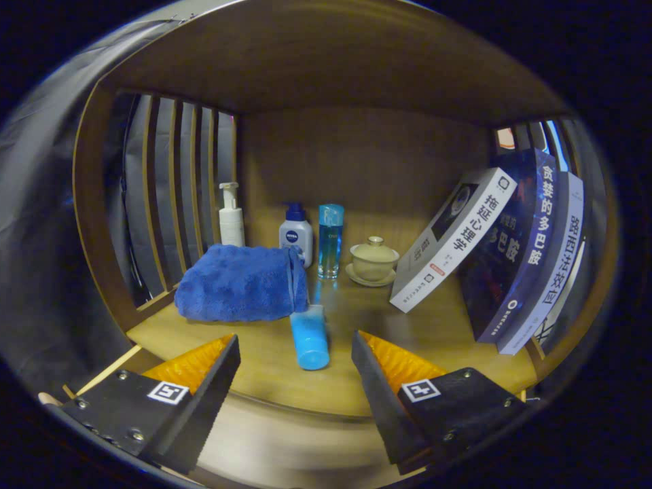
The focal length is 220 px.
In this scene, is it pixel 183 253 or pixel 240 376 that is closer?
pixel 240 376

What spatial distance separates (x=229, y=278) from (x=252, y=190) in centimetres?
26.1

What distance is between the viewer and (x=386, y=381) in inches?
3.19

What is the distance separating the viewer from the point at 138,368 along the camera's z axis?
6.41 inches

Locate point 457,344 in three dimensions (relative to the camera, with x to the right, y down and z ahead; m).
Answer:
(0.169, 0.137, 0.214)

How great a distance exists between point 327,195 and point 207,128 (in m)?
0.27

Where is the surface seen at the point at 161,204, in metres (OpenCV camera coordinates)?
(-0.424, -0.127, 0.459)

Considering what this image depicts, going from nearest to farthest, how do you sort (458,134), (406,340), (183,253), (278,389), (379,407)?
(379,407)
(278,389)
(406,340)
(183,253)
(458,134)

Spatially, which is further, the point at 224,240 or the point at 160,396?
the point at 224,240

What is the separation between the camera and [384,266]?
32.8 cm

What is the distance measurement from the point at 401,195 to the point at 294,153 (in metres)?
0.22

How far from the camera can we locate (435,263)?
24.7 cm

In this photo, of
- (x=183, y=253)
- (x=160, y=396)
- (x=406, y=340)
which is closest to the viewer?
(x=160, y=396)

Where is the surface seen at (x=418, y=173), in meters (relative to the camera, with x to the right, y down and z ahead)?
(0.172, -0.148, 0.364)

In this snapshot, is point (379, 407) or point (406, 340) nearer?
point (379, 407)

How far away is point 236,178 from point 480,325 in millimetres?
515

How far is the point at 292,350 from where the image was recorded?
21.0 centimetres

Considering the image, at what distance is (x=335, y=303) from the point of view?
1.006ft

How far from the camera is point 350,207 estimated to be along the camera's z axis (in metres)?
0.41

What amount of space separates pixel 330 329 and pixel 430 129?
16.43 inches

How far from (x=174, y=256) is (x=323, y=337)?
0.52 meters

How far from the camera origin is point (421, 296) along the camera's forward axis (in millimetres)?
268

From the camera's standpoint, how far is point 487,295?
9.00 inches
